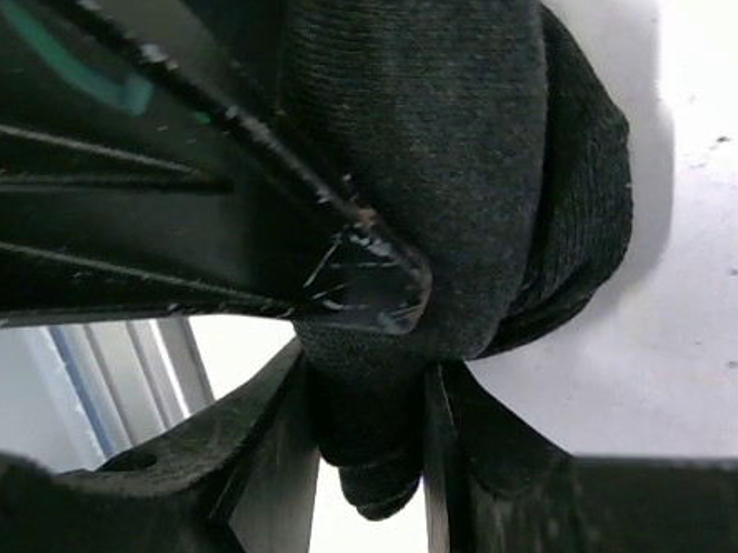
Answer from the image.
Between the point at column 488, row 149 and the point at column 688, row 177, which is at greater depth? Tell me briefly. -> My answer is the point at column 688, row 177.
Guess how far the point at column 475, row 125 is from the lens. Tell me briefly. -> It's about 9.0cm away.
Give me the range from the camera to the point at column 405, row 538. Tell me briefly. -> Approximately 20.9cm.
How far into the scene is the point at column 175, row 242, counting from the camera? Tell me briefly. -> 8.6cm from the camera.
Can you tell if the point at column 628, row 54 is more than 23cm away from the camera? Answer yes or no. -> No
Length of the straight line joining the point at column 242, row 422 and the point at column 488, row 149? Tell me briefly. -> Roughly 5.1cm in a straight line.
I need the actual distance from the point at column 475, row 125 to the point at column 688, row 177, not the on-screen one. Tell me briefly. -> roughly 4.7cm
